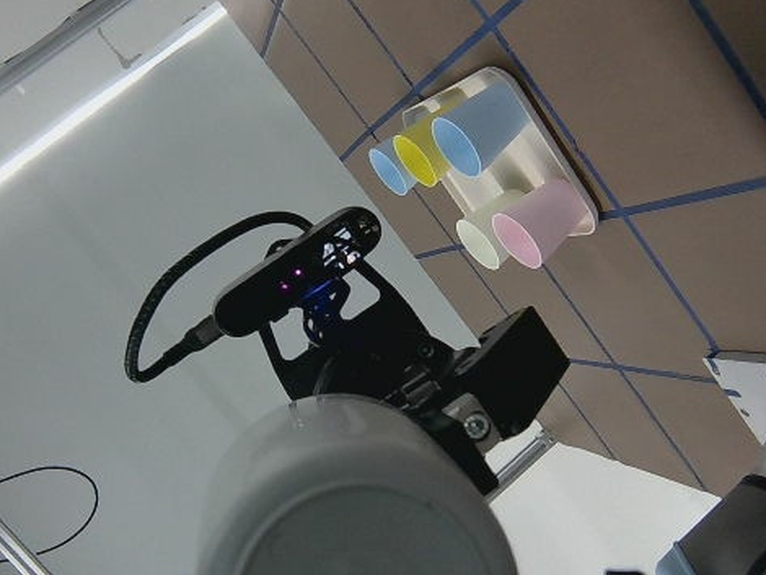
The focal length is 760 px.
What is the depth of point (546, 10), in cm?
68.3
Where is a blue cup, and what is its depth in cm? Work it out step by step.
Location: (476, 131)
Edge pixels: (445, 155), (520, 103)
Span in pixels = √((520 - 445)² + (155 - 103)²) = 91 px
True span ≈ 9.9 cm
Depth = focal length × true span / span in pixels = 760 × 9.9 / 91 = 82.7 cm
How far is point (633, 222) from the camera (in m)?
0.80
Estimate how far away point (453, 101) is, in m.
0.92
